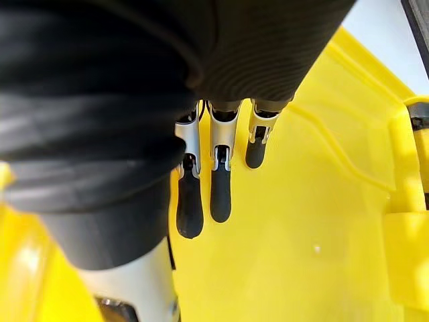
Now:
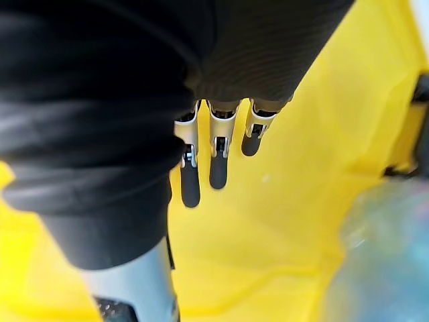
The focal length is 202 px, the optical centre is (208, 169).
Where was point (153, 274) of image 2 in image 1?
on the gripper
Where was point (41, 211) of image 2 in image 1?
on the gripper
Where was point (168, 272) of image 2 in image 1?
on the gripper
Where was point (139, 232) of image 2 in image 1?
on the gripper
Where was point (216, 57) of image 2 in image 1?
on the gripper
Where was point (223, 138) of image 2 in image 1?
moved
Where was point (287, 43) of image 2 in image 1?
on the gripper
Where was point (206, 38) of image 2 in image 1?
on the gripper
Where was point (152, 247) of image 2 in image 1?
on the gripper
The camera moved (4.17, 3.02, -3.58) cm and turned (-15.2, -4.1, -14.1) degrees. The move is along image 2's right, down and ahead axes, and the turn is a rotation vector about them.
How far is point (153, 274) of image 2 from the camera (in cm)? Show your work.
Match in image 1: it moves with the camera, so can't triangulate
Estimated depth ≈ 6.7 cm
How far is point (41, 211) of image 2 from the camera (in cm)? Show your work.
Match in image 1: it moves with the camera, so can't triangulate
Estimated depth ≈ 5.0 cm
